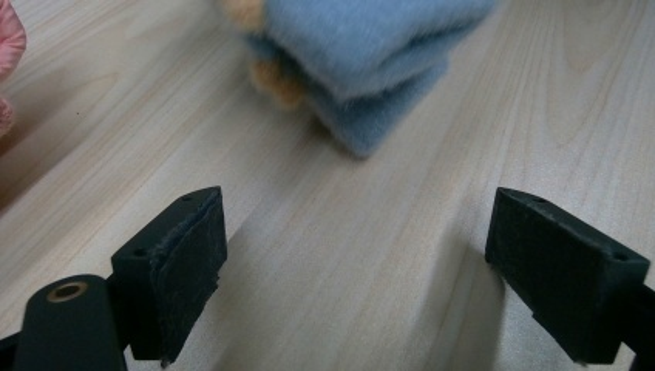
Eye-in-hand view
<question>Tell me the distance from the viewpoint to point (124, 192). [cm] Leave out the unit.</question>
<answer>11.6</answer>
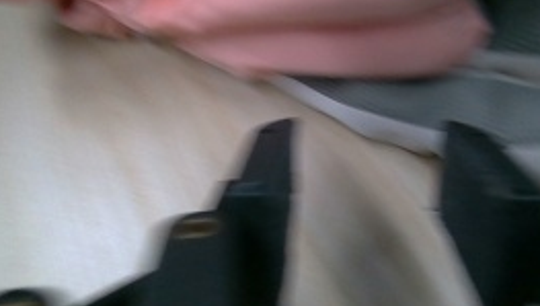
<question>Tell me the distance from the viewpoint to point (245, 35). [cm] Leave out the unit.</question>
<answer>14.1</answer>
